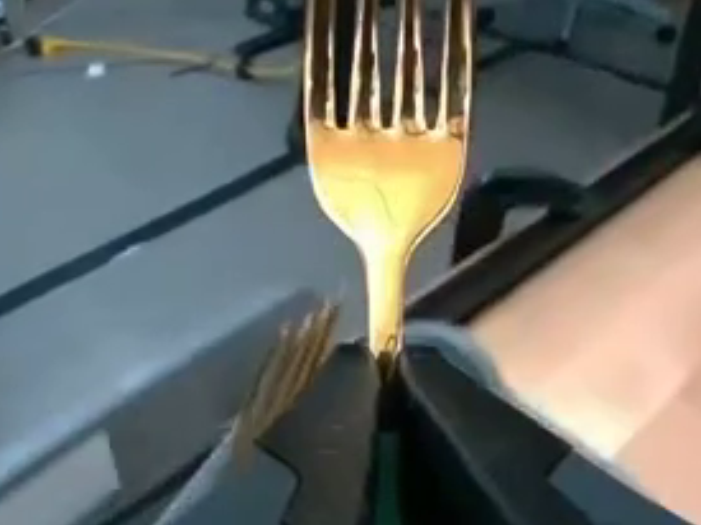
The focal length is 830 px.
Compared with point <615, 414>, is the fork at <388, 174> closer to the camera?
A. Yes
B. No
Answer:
A.
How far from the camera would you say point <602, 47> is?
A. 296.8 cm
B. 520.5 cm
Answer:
A.
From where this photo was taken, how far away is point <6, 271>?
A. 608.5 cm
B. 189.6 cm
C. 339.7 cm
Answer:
B.
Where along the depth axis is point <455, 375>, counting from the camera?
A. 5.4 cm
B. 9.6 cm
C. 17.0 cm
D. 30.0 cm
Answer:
B.
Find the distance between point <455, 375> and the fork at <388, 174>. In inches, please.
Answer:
1.0 in
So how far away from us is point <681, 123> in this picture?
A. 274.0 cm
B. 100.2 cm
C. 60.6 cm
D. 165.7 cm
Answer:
C.
